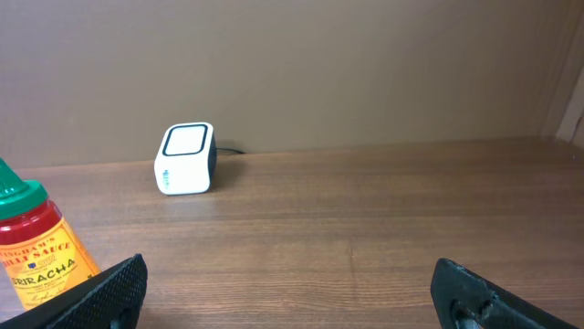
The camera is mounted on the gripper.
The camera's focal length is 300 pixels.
Operator: Someone ordered these by distance from the lens, farthest first: the sriracha bottle near (36, 256), then the scanner. Is that correct or wrong?
Robot: Wrong.
Operator: Which way, left or right in the camera view, would the sriracha bottle near (36, 256) need to slide to close the horizontal gap with the scanner?
Robot: Right.
Operator: Is it wrong to say the scanner isn't to the right of the sriracha bottle near (36, 256)?
Robot: Yes.
